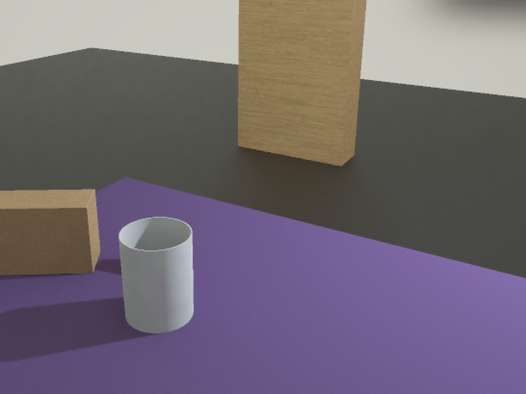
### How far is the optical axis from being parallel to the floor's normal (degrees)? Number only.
66

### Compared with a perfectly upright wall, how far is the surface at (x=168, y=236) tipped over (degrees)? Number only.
0

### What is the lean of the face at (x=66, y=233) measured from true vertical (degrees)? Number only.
0

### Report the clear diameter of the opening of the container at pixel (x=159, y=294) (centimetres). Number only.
8

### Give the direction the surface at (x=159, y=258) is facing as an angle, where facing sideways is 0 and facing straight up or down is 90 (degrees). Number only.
0

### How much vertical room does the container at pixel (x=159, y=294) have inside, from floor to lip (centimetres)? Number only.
10

